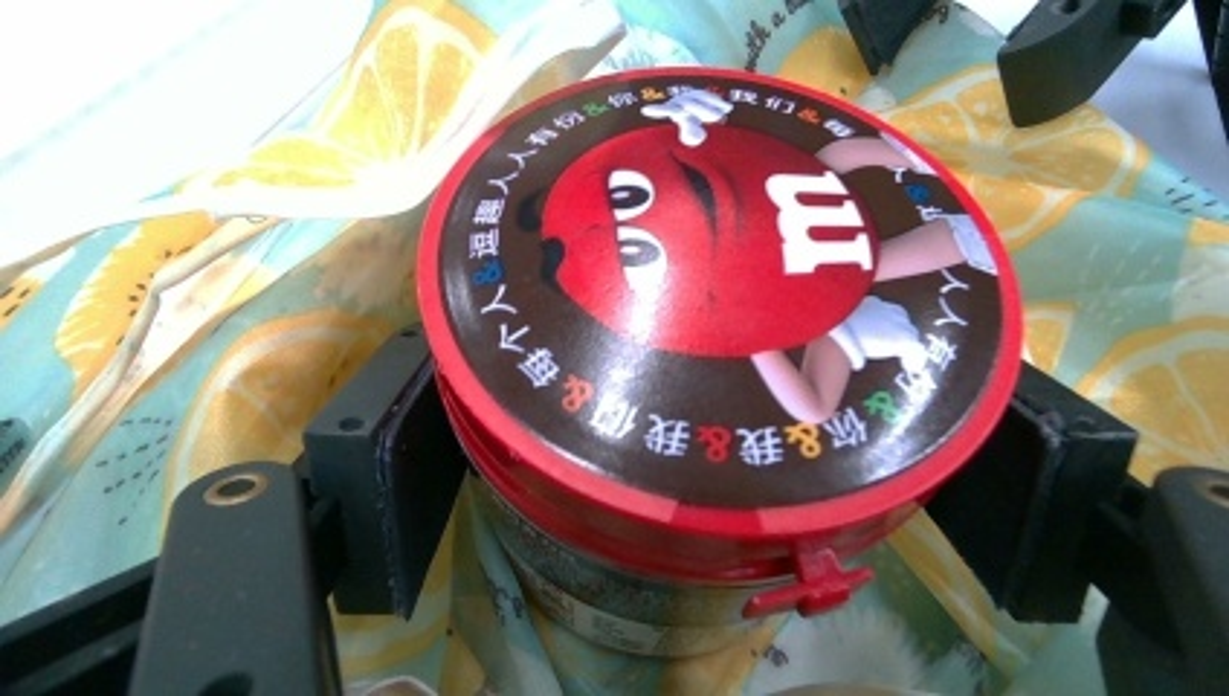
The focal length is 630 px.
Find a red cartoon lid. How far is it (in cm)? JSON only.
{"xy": [720, 285], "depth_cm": 6.6}
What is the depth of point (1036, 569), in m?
0.073
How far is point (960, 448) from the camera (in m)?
0.058
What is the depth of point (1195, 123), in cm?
23.0
